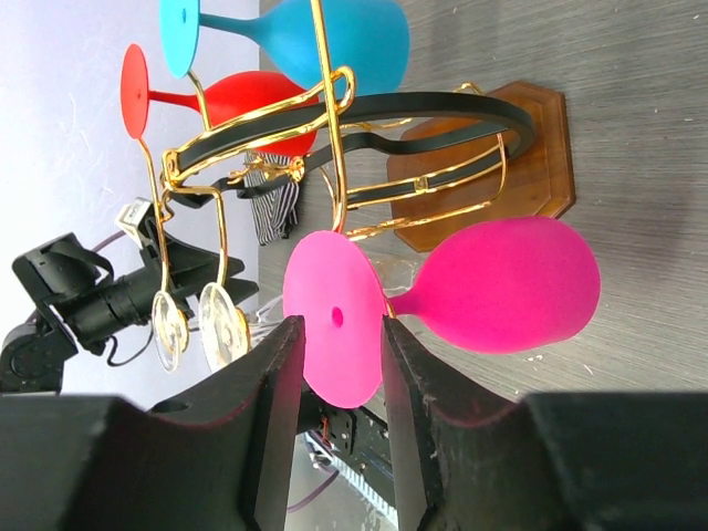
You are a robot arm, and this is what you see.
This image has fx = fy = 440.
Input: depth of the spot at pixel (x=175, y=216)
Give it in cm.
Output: 82.6 cm.
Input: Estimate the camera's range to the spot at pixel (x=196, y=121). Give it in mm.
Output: 808 mm.
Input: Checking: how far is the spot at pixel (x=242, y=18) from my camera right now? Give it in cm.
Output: 81.4 cm.
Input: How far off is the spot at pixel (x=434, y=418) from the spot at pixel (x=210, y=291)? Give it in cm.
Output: 23.5 cm.
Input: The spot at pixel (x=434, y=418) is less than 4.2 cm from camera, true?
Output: No.
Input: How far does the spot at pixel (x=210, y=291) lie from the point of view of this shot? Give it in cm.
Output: 27.5 cm.
